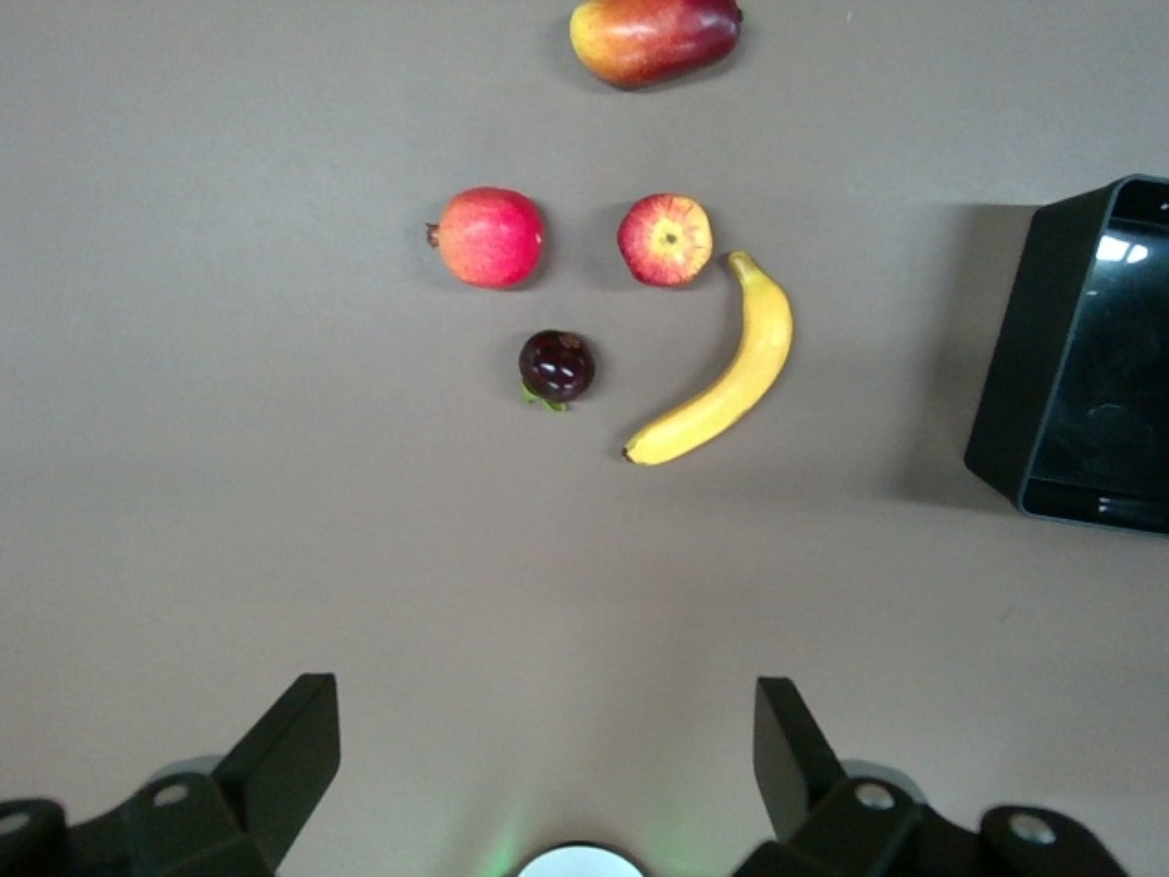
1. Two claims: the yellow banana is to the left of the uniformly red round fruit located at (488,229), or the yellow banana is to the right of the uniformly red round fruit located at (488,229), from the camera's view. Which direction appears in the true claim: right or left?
right
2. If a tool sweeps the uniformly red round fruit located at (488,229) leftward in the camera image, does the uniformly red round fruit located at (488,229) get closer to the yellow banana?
no
